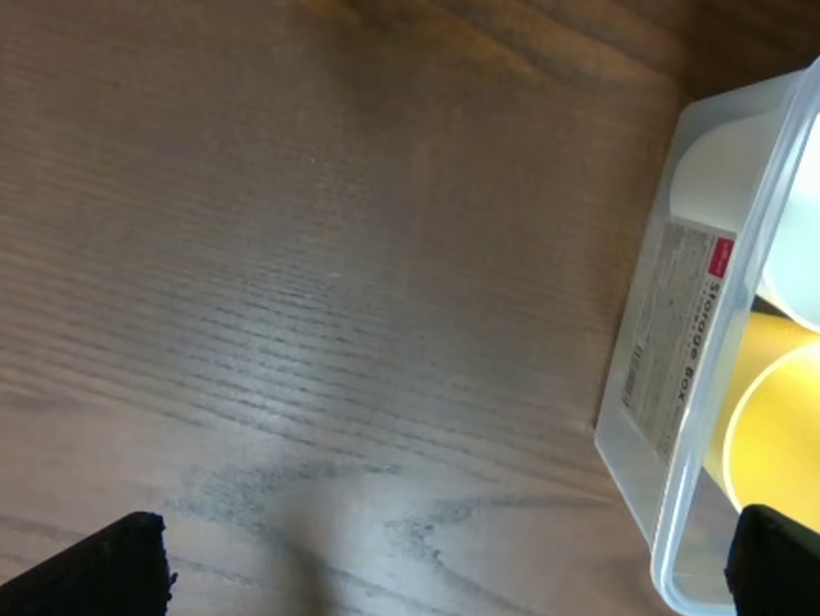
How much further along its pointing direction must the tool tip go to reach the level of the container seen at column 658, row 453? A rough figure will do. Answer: 10 cm.
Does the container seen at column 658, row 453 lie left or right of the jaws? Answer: Right.
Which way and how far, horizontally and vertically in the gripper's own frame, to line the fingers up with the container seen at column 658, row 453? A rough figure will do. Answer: Right 8 cm and down 6 cm.
